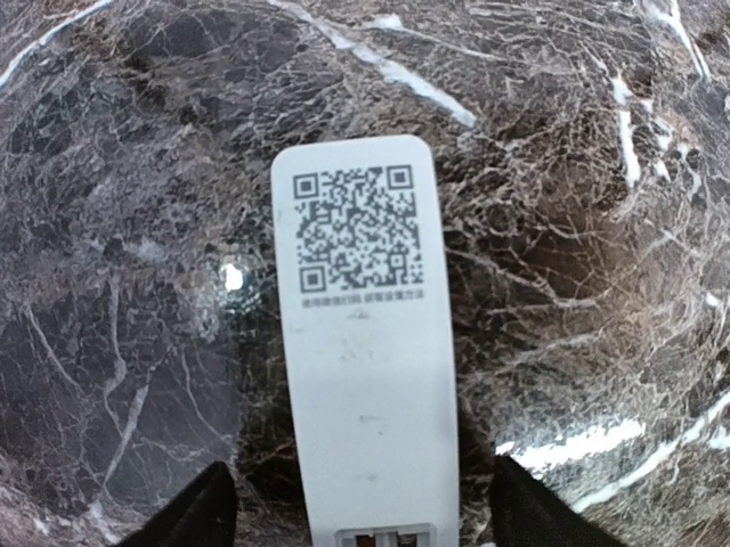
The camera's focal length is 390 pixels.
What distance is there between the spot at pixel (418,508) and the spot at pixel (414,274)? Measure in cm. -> approximately 5.3 cm
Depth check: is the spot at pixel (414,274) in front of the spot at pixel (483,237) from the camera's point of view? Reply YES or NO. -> YES
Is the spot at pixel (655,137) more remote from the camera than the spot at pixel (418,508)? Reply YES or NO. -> YES
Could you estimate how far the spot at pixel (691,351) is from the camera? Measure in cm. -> approximately 9.5 cm
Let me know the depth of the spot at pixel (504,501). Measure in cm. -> approximately 7.1 cm
